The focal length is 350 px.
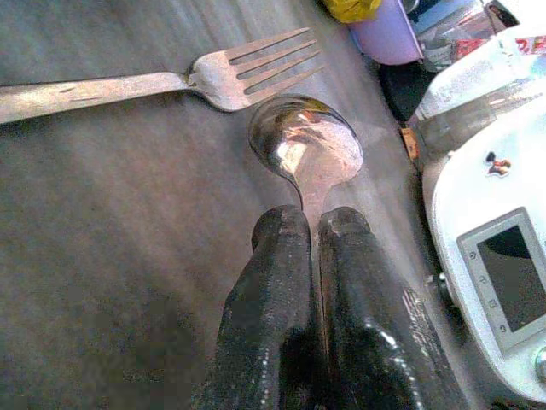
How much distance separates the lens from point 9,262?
2.51 inches

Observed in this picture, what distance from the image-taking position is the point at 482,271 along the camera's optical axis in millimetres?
329

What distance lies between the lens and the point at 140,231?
0.284ft

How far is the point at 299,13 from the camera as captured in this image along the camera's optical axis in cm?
24.7

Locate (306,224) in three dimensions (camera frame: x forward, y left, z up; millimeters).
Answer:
(98, -10, -8)

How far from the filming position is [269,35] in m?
0.181

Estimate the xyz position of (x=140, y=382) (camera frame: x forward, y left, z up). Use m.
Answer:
(0.075, 0.030, -0.041)

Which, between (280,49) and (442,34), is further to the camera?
(442,34)

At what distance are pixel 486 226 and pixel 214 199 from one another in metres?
0.321

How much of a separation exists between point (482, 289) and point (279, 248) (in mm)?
331

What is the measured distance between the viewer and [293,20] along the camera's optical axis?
232 mm

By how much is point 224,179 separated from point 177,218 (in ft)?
0.086

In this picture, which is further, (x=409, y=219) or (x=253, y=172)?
(x=409, y=219)

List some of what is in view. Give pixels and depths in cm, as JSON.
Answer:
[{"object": "spoon", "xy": [306, 148], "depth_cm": 13.1}]

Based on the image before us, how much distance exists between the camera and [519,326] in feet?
1.083

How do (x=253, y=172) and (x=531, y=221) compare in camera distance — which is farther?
(x=531, y=221)

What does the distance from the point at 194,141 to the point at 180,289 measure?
0.161 ft

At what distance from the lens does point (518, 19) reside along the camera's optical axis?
48.2 centimetres
